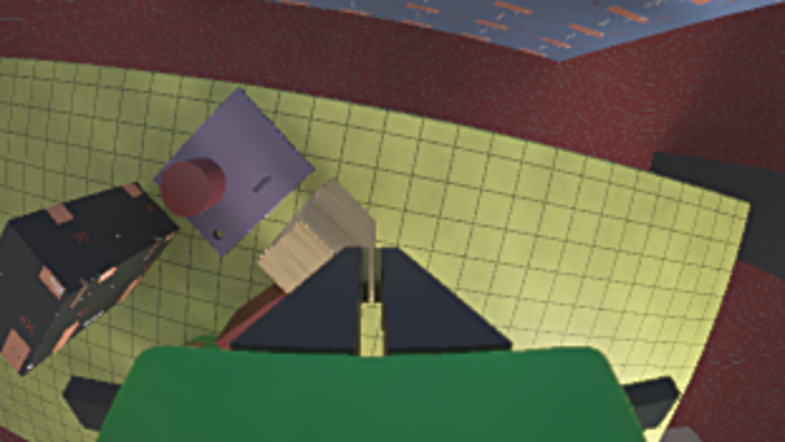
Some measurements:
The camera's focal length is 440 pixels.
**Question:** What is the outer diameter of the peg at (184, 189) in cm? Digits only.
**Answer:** 4.9

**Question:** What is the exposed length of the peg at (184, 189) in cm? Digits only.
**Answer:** 4.5

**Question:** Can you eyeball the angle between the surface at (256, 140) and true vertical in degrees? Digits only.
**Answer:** 90

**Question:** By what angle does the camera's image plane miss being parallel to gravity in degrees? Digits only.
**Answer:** 77

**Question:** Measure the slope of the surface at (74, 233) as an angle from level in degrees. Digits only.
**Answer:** 90

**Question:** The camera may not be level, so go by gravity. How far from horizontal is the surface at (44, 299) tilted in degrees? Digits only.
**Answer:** 0

